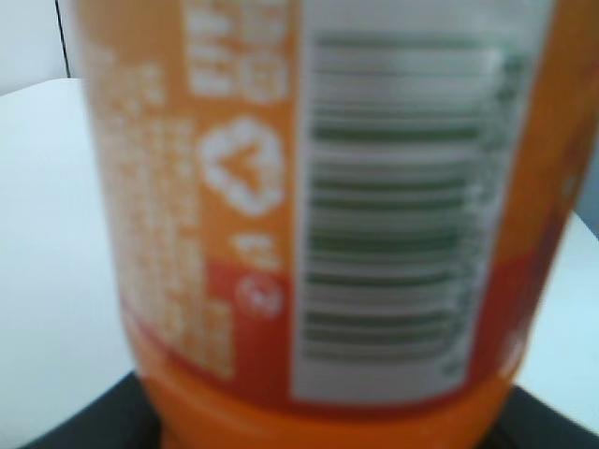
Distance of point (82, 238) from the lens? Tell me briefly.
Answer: Somewhere near 281 millimeters.
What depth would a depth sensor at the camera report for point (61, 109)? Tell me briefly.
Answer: Close to 496 millimeters.
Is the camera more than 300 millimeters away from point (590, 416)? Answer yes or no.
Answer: No
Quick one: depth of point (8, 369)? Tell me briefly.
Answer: 191 millimeters, roughly.
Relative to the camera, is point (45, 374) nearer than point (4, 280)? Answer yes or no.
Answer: Yes
